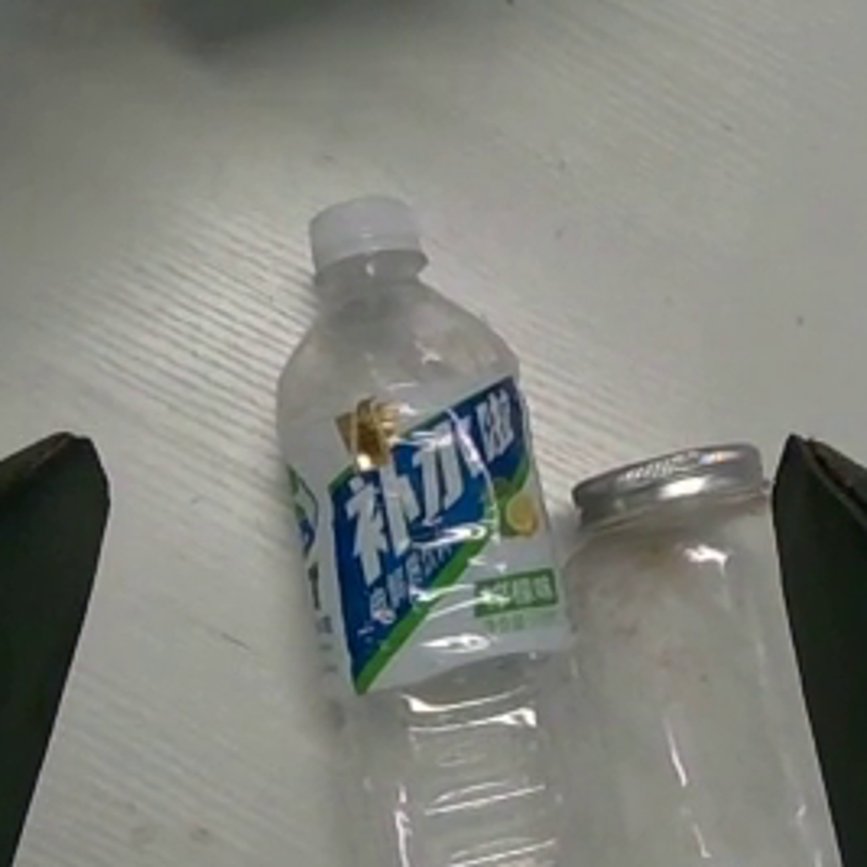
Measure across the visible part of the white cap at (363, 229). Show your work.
Actual span ≈ 2.9 cm
Endpoints: (312, 240), (414, 220)
Span in pixels = √((414 − 312)² + (240 − 220)²) = 104 px
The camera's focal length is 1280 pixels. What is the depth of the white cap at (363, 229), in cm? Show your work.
Distance = focal length × actual span / span in pixels = 1280 × 2.9 / 104 = 35.7 cm
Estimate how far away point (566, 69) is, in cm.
42.2
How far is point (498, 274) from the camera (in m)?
0.399
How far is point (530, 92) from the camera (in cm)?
41.8
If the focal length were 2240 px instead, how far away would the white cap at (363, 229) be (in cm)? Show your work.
Distance = focal length × actual span / span in pixels = 2240 × 2.9 / 104 = 62.5 cm
